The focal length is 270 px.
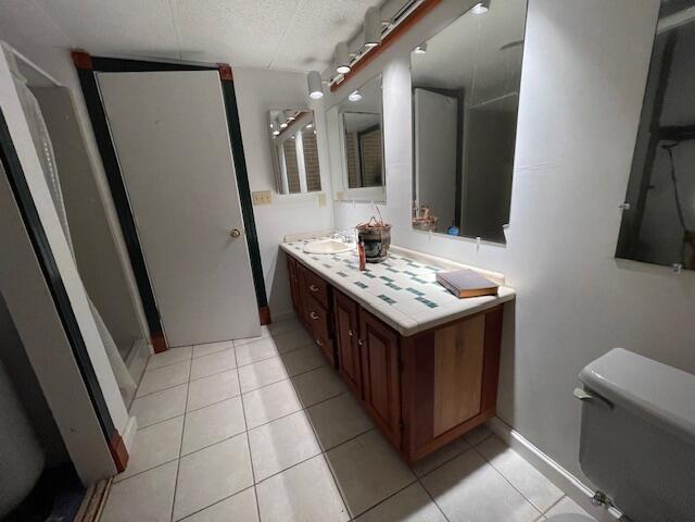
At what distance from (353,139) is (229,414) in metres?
2.05

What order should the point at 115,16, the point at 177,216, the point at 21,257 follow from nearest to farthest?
the point at 21,257, the point at 115,16, the point at 177,216

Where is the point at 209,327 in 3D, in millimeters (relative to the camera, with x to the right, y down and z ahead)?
(-1191, 575, 2361)

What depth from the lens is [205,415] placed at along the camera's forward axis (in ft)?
5.30

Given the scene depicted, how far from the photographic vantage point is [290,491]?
1174 millimetres

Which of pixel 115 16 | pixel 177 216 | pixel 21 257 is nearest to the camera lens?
pixel 21 257

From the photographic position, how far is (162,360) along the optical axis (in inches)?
86.8

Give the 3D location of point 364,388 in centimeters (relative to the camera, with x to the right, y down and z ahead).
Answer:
(9, 66, 141)

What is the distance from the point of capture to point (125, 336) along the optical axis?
86.6 inches

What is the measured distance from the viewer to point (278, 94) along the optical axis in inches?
91.7

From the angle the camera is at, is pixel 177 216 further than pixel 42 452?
Yes

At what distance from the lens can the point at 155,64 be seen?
2012mm

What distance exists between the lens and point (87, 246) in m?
1.96

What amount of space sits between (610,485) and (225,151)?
2.54 metres

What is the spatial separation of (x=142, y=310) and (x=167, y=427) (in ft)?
3.56

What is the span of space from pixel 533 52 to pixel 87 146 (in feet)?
8.28

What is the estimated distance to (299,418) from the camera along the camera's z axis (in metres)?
1.55

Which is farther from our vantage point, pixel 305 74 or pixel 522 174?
pixel 305 74

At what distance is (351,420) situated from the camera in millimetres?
1509

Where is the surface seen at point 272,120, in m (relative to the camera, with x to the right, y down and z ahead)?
(-0.64, -1.19, 2.33)

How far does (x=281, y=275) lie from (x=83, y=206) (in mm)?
1511

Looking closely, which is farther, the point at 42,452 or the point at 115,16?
the point at 115,16

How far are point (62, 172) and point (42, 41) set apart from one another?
75 cm
